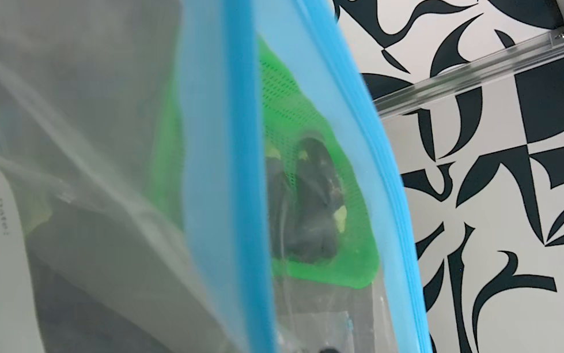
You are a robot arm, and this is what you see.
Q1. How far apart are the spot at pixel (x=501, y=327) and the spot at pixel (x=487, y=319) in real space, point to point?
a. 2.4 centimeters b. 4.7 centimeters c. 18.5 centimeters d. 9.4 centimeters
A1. a

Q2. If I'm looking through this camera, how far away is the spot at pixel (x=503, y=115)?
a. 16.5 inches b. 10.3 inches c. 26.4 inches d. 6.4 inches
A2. c

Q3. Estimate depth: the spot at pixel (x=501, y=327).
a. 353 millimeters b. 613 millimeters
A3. b

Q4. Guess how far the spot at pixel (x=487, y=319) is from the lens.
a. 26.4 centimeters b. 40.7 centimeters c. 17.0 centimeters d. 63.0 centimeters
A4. d

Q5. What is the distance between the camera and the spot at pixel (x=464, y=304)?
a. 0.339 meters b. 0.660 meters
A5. b

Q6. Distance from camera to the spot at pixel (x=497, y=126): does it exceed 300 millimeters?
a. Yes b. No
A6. a

